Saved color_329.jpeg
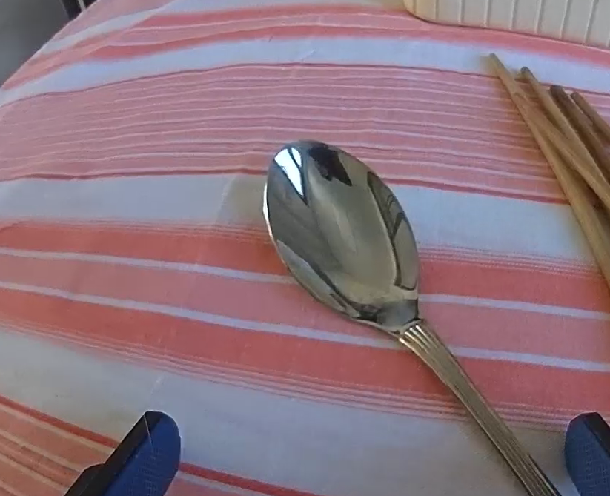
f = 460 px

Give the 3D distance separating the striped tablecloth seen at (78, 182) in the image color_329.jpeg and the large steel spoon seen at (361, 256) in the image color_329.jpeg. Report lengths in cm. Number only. 15
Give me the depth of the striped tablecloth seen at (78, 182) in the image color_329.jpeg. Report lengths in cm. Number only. 20
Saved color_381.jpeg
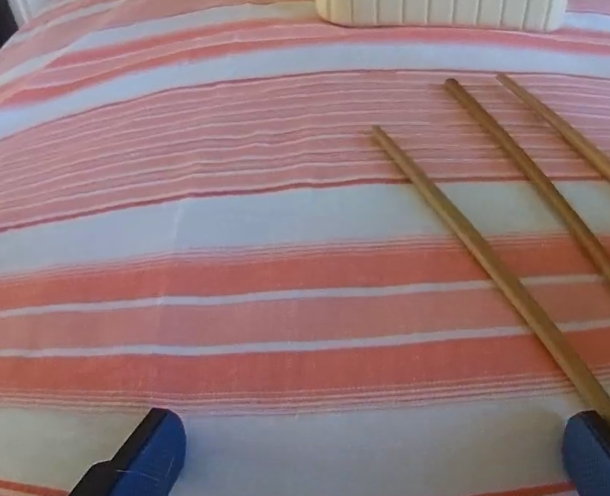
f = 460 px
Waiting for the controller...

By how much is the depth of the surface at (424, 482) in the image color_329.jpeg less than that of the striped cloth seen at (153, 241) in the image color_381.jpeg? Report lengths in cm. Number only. 6
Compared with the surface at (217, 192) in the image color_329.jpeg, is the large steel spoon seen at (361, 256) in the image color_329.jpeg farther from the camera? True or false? false
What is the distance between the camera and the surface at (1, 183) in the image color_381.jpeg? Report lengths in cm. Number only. 20
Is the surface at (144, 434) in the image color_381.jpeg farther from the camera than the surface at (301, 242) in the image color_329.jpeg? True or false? false
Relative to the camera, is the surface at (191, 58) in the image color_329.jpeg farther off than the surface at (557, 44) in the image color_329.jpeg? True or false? true
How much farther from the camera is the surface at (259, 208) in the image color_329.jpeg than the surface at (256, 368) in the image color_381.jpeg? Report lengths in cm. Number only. 4
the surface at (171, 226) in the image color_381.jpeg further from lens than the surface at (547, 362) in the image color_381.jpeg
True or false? true
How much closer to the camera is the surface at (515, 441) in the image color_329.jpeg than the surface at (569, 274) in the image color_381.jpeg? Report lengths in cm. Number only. 3
